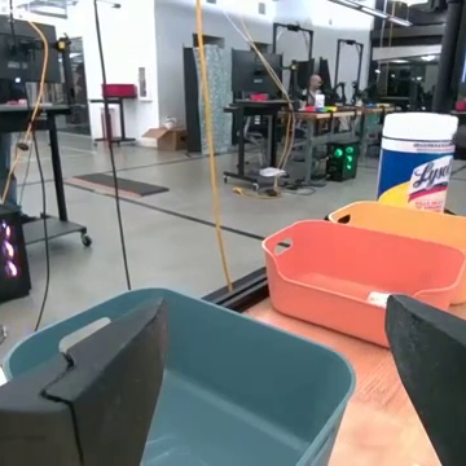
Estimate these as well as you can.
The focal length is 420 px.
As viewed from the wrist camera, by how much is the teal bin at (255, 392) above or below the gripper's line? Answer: Down by 16.6 cm
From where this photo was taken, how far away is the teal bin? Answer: 32.0 cm
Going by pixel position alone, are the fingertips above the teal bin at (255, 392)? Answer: Yes
